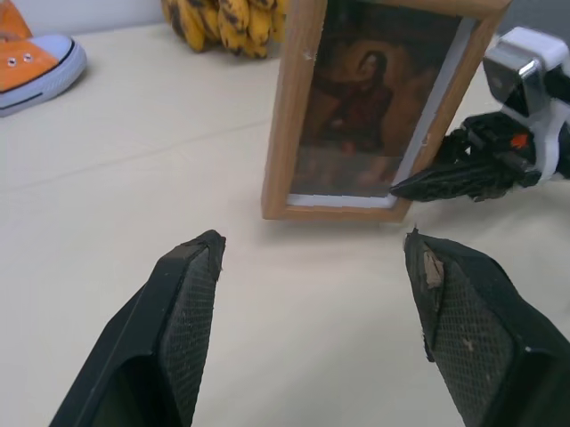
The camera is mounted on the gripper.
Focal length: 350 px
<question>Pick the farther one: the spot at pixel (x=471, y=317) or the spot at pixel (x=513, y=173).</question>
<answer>the spot at pixel (x=513, y=173)</answer>
